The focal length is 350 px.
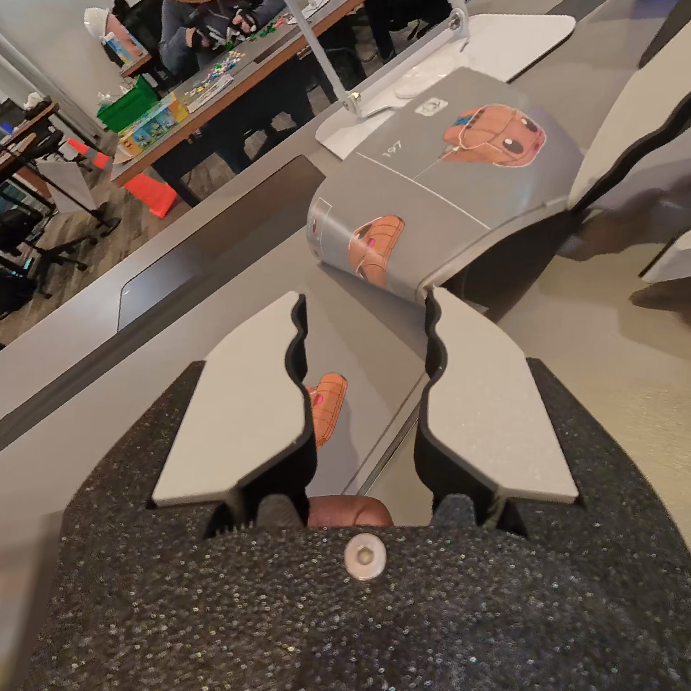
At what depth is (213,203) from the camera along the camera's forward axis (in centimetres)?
41.7

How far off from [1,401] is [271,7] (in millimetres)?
1952

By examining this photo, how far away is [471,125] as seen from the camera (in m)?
0.169

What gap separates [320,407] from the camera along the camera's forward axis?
194mm

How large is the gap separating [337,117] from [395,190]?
0.887 feet

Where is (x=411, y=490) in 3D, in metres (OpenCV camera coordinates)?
(0.030, 0.062, 0.156)

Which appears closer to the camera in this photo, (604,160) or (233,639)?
(233,639)

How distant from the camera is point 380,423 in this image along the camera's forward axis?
171mm

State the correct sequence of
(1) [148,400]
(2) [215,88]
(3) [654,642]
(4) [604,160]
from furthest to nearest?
(2) [215,88]
(1) [148,400]
(4) [604,160]
(3) [654,642]

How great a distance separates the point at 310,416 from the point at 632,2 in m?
0.411

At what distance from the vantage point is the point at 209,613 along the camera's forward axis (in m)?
0.049

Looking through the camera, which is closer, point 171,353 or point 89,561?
point 89,561

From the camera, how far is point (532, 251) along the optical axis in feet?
0.597

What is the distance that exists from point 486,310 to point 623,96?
0.340 feet

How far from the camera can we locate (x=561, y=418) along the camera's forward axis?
7.3cm

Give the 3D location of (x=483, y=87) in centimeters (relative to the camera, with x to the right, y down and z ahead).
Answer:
(7.6, -14.3, 17.6)

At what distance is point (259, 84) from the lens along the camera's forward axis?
4.757 feet
